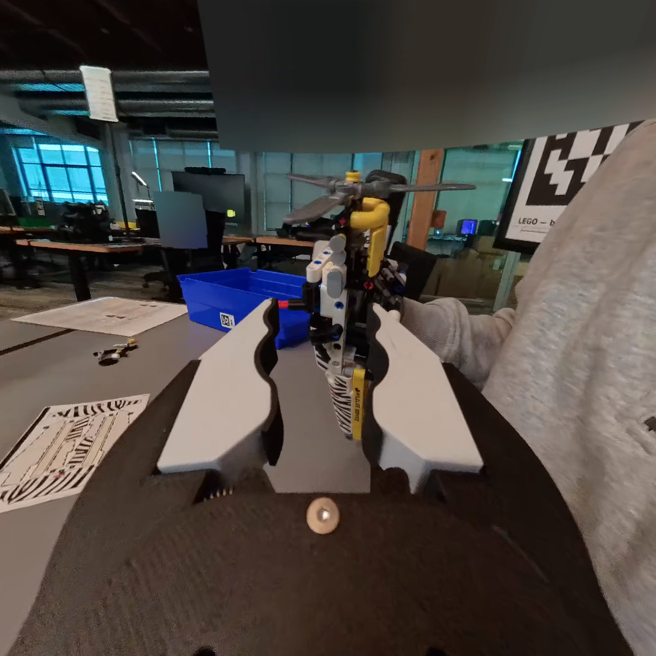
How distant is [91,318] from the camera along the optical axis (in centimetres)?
59.8

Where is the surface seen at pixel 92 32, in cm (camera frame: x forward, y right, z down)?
(366.4, -313.7, -393.3)

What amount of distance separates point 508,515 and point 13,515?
1.087ft

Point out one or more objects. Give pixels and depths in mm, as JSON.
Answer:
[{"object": "partly built lego helicopter model", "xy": [340, 312], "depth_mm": 165}, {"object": "blue plastic bin", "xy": [241, 298], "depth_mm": 509}, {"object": "small loose sub-assembly", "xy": [115, 351], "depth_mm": 461}, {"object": "dark grey rotor", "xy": [358, 190], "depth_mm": 136}, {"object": "grey tabletop", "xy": [71, 376], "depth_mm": 388}, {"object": "zebra-pattern sticker sheet", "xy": [60, 447], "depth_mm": 271}]

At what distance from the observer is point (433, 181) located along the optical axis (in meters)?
2.53

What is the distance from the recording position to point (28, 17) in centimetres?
338.9

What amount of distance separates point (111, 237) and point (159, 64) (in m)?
3.77

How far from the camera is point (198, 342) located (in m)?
0.52

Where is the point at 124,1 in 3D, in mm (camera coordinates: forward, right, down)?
(3122, -2308, -3703)

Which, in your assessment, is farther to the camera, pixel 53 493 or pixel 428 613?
pixel 53 493

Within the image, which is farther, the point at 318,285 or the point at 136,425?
the point at 318,285

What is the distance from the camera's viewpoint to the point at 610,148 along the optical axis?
433 millimetres

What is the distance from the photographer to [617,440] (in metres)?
0.14

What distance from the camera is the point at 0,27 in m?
3.58

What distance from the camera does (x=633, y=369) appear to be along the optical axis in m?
0.14

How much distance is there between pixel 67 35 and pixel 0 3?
0.61m

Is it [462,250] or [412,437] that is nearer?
[412,437]

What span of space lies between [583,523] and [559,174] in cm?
60.7
